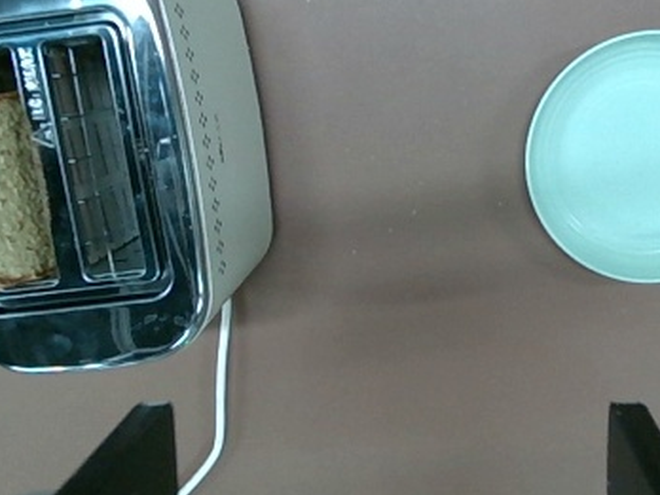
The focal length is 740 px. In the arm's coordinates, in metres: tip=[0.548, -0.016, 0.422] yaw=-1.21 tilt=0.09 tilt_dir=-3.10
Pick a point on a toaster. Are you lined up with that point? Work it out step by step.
Toaster: at (120, 46)
Where the gripper would land: (442, 128)
Gap right in the image ≈ -0.171 m
Gap up in the image ≈ 0.076 m
Image right, in the arm's axes = (cos(yaw), sin(yaw)) = (cos(-1.21), sin(-1.21)) = (0.353, -0.936)
Image up, in the arm's axes = (-sin(yaw), cos(yaw)) = (0.936, 0.353)
Move = gap right × image right + gap up × image up = -0.171 × (0.353, -0.936) + 0.076 × (0.936, 0.353) = (0.011, 0.187) m
Goal = tip + move = (0.548, -0.016) + (0.011, 0.187) = (0.559, 0.171) m
Distance to move = √(0.011² + 0.187²) = 0.187 m
Lined up (within 0.02 m)? 0.187 ≥ 0.02, so no
